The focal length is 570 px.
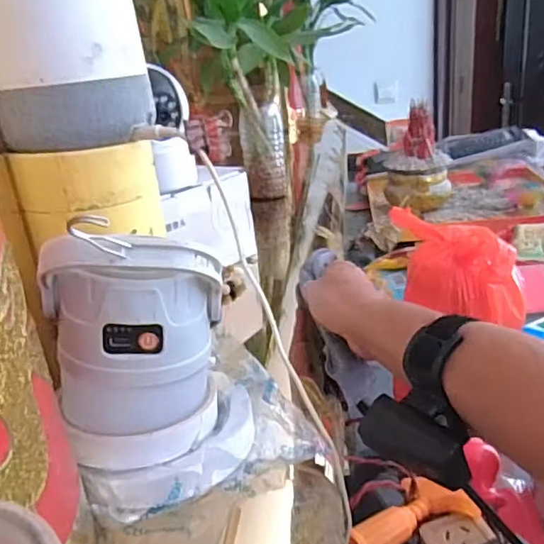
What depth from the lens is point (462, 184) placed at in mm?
1235

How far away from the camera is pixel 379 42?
225.4 centimetres

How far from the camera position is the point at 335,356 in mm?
441

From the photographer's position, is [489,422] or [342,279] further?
[342,279]

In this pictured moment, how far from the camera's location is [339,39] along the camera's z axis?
231.0 centimetres

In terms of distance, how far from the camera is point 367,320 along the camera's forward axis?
1.321ft

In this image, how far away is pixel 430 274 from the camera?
19.89 inches

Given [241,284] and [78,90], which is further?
[241,284]

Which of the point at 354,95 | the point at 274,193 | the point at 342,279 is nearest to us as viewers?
the point at 342,279

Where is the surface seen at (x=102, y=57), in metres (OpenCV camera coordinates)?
(-0.086, -0.110, 0.313)

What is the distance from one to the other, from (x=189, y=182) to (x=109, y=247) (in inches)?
11.71

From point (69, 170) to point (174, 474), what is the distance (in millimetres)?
172

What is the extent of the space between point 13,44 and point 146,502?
0.777 ft

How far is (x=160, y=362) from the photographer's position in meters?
0.281

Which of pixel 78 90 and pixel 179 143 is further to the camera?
pixel 179 143

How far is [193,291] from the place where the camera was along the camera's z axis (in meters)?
0.286

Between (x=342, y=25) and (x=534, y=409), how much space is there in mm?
1320

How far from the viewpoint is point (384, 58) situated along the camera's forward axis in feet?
7.446

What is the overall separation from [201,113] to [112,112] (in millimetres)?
1468

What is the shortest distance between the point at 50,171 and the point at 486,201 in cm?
95.1

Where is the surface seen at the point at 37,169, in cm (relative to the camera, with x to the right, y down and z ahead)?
(-12.5, -5.4, 32.6)

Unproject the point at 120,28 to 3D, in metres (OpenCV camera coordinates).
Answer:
(-0.080, -0.130, 0.324)

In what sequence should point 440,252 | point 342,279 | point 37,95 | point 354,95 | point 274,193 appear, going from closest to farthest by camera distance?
point 37,95, point 342,279, point 440,252, point 274,193, point 354,95
